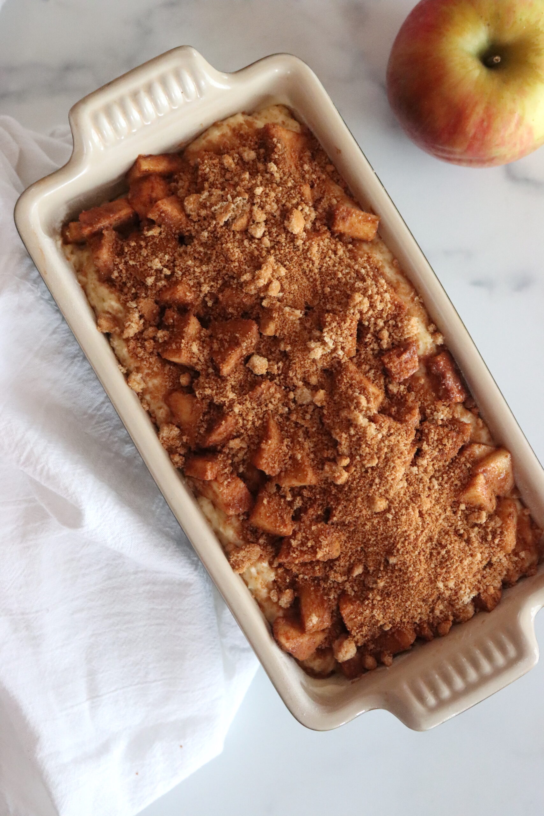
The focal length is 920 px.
Q: Find the real distance, not the image one, between the baking dish handle @ (x=144, y=101) and the caramelized apple chunk @ (x=489, y=480).
a. 14 cm
b. 21 cm
A: b
Q: Tell me how wide the caramelized apple chunk @ (x=489, y=480) is. A rough figure will do.
A: 2 cm.
Q: What is the distance between the camera and the caramelized apple chunk @ (x=489, y=480)?
a. 20 cm
b. 38 cm
A: b
Q: What's the biggest dimension of the baking dish handle @ (x=144, y=101)?
a. 10 cm
b. 6 cm
c. 4 cm
A: b
Q: I need the length of the caramelized apple chunk @ (x=489, y=480). A rough figure will do.
A: 3 cm.
